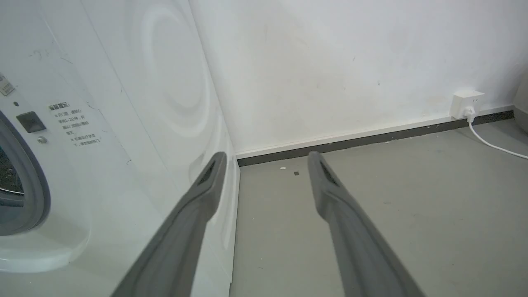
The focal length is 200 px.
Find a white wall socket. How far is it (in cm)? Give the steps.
Pixel: (466, 98)
Opposite edges: (452, 101), (480, 108)
Size in the image = √((480 − 452)² + (108 − 101)²) = 29 px
Physical size ≈ 10.5 cm
Depth = focal length × physical size ÷ size in the image = 200 × 10.5 ÷ 29 = 72.4 cm
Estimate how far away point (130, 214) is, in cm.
26.4
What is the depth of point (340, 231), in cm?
7.2
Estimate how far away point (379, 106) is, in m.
0.751
